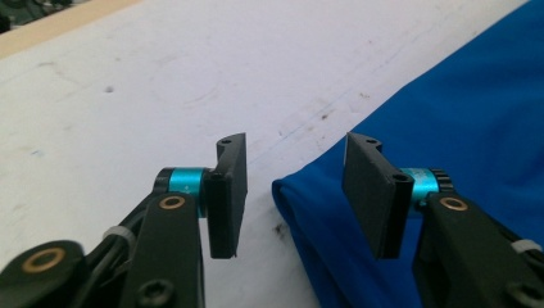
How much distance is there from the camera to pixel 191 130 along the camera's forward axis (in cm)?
17.3

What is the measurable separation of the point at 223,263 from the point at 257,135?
75 mm

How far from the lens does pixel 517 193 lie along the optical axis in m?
0.124

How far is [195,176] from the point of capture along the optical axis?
85 mm

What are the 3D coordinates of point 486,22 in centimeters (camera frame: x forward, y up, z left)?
(21.6, 10.3, -16.8)

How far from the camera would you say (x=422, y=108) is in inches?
6.49

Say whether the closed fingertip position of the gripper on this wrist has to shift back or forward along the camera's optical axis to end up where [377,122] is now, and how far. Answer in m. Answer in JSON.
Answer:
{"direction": "forward", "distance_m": 0.052}

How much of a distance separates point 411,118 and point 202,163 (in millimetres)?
124

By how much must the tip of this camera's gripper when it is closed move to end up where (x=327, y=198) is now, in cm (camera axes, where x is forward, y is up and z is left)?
(1.5, -1.8, -1.5)

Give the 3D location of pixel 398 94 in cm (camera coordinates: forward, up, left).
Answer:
(17.5, 3.8, -8.0)

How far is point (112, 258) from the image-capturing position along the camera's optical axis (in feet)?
0.206

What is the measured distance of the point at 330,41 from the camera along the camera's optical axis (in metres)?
0.212

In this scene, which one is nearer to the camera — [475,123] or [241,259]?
[241,259]

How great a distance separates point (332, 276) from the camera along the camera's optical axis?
0.106 meters

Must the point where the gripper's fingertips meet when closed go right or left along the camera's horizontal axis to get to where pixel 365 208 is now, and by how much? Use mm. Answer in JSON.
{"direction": "right", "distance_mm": 21}

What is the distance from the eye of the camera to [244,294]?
0.401 ft

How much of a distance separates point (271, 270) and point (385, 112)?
0.111 metres

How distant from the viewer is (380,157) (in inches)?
3.52

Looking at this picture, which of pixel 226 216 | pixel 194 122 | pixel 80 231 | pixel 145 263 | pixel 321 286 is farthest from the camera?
pixel 194 122

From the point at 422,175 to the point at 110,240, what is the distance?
0.087m

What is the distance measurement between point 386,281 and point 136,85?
7.60 inches

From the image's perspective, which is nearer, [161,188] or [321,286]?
[161,188]

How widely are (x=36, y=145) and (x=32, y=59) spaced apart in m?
0.094

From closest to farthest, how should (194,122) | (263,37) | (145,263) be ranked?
(145,263) < (194,122) < (263,37)

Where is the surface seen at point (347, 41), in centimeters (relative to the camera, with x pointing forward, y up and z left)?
(21.1, 8.5, -5.7)

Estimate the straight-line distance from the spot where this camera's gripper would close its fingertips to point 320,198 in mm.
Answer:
26

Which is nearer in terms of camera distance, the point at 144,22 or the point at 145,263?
the point at 145,263
